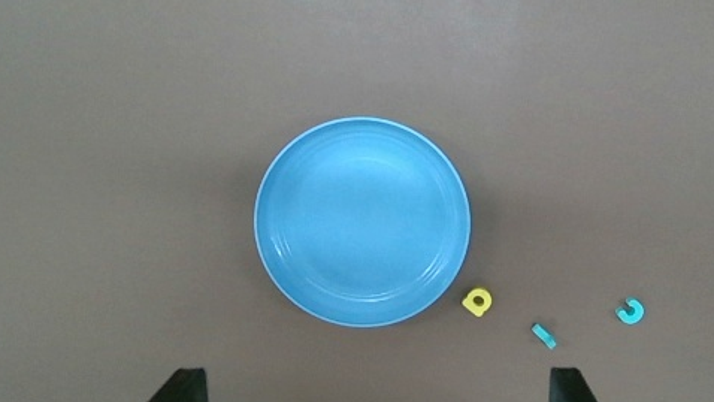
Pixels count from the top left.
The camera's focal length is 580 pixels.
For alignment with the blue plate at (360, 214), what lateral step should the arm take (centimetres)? 4.4 centimeters to the left.
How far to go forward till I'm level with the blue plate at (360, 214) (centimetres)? 38.5 centimeters.
